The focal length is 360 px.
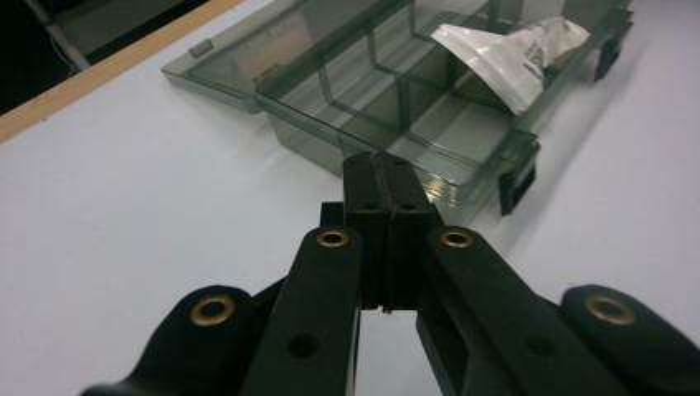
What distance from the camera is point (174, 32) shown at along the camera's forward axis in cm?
40.3

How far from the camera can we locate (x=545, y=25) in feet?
0.64

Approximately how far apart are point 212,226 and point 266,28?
21.3 centimetres

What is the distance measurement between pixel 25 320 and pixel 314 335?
0.648 ft

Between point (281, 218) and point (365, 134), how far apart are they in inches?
2.44

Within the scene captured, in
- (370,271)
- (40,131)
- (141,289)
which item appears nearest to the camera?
(370,271)

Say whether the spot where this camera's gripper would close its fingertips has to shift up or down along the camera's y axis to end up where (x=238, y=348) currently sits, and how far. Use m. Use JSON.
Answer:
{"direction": "down", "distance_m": 0.017}

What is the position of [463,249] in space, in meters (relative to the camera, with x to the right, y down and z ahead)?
(0.024, 0.011, 0.074)

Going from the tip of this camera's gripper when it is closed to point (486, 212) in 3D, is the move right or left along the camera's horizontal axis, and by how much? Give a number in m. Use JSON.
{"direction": "right", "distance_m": 0.056}

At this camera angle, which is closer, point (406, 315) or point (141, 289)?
point (406, 315)

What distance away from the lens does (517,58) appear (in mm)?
181

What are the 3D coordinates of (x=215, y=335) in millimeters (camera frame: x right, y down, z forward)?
(-21, 22, 55)

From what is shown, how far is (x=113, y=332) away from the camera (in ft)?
0.53

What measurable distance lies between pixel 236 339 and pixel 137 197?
0.20m

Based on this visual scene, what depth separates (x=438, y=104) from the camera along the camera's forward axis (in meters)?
0.22

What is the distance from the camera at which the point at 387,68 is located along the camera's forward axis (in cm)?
25.7

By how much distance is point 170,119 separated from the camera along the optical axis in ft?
0.85

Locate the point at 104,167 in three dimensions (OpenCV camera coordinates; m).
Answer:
(-0.163, -0.020, 0.238)

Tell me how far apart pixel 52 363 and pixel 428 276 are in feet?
0.58

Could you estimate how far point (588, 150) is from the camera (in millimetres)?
185

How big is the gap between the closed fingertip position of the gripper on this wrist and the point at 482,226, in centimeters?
7.6

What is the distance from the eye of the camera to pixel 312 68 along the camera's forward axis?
22.0 cm

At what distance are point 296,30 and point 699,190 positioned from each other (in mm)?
292

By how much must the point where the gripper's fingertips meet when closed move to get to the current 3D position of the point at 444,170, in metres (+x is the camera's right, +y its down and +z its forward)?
(0.041, -0.021, 0.079)

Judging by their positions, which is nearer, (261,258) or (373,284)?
(373,284)

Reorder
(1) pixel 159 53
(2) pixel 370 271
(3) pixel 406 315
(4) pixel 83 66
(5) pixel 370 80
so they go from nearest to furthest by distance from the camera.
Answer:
(2) pixel 370 271, (3) pixel 406 315, (5) pixel 370 80, (1) pixel 159 53, (4) pixel 83 66
